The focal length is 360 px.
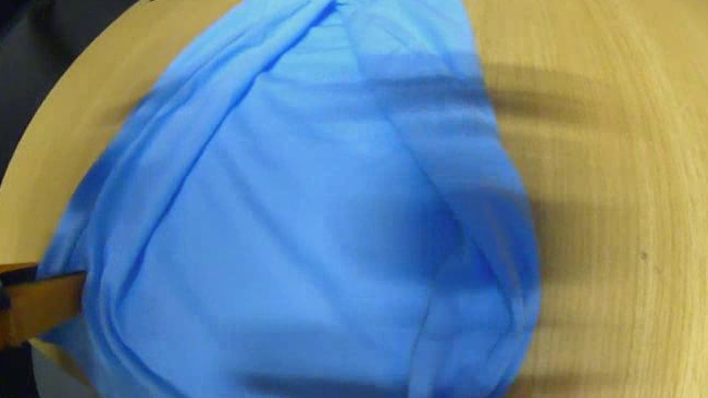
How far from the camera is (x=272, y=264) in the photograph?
0.148m

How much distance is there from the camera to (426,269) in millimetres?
133

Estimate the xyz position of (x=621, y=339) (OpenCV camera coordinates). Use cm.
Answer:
(11.2, 6.4, 10.3)

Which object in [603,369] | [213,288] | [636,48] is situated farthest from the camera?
[636,48]

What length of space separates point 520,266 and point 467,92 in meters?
0.102

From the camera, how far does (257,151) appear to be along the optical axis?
17.3 centimetres

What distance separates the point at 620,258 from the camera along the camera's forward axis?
119 mm

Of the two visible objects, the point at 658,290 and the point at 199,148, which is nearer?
the point at 658,290

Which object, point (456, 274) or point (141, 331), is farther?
point (141, 331)

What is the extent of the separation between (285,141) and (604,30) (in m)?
0.244

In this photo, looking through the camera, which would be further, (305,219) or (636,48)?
(636,48)

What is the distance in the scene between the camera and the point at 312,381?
12.5 cm

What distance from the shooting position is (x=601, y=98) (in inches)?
6.23

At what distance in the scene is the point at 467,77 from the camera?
17.2cm

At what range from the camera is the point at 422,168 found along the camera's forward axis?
0.149m

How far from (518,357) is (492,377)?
0.014 meters

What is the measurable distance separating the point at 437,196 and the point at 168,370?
0.165m

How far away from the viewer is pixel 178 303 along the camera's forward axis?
0.500ft

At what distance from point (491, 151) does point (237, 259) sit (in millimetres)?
127

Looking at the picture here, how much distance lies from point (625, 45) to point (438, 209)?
21.5 centimetres

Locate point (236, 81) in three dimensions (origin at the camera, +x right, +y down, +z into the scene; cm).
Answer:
(-7.5, -8.4, 19.7)

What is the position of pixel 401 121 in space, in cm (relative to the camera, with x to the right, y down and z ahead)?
(2.1, -4.2, 16.0)

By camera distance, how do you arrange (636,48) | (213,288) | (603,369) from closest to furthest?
(603,369), (213,288), (636,48)
